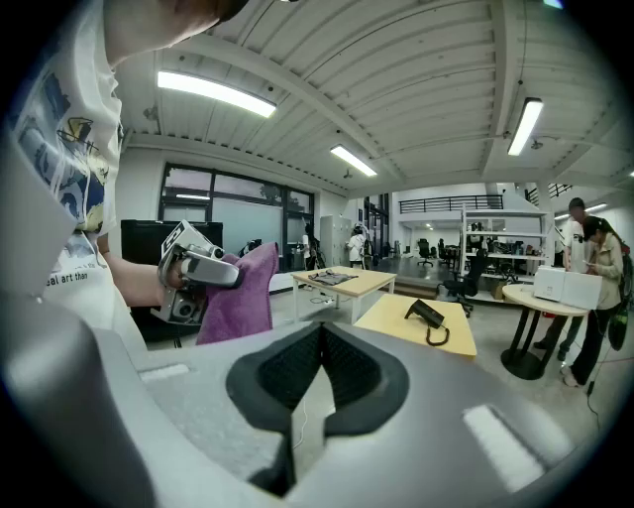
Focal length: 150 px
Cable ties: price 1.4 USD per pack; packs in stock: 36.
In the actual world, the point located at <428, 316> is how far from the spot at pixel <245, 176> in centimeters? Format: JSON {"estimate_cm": 327}
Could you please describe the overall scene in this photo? This is a bright, open indoor workspace with a white ribbed ceiling, strip lights and several tables. A person on the left holds a purple cloth with a handheld device, while other people stand further back in the room. Dark gripper jaws are visible in the foreground.
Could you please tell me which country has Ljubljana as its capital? Ljubljana is the capital of Slovenia.
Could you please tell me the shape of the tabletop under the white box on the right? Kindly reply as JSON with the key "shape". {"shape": "round"}
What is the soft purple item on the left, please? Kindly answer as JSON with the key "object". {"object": "cloth"}
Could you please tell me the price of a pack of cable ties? 1.4 USD per pack
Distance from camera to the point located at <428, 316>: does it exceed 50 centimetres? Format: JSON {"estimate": true}
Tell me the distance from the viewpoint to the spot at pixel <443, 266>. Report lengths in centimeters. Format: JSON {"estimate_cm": 431}
